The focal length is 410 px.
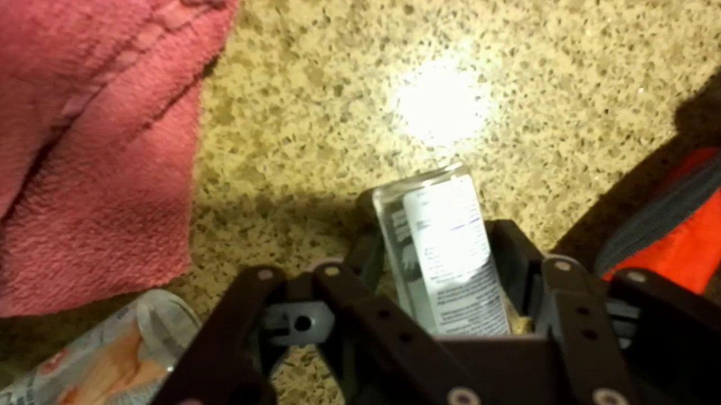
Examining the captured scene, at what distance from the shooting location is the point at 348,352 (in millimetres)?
109

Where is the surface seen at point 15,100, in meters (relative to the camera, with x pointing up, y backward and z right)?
(0.027, -0.108, -0.091)

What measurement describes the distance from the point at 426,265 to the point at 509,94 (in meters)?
0.081

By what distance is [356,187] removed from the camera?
163mm

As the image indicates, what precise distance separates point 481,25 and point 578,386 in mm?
138

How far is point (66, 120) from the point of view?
12.4 cm

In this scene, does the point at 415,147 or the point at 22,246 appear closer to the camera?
the point at 22,246

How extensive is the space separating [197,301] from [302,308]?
0.235 feet

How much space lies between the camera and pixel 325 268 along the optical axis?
123 mm

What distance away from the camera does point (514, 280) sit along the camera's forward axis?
143 millimetres

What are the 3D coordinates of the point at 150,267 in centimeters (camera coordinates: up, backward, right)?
(-2.1, -13.8, -7.1)

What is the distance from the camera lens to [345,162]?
6.38 inches

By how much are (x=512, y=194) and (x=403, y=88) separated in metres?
0.063

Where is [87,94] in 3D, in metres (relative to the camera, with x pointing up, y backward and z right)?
(0.033, -0.124, -0.083)

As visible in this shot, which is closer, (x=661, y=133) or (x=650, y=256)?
(x=650, y=256)

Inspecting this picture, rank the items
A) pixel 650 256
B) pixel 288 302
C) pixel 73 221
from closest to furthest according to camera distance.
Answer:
1. pixel 288 302
2. pixel 73 221
3. pixel 650 256

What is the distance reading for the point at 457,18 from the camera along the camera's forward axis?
163mm

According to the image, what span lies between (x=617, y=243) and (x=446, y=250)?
6.6 cm

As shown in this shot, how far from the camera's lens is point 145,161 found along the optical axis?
0.135m

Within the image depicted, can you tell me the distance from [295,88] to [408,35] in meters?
0.049

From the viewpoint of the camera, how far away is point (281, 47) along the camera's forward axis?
155 millimetres

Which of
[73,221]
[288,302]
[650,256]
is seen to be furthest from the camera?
[650,256]
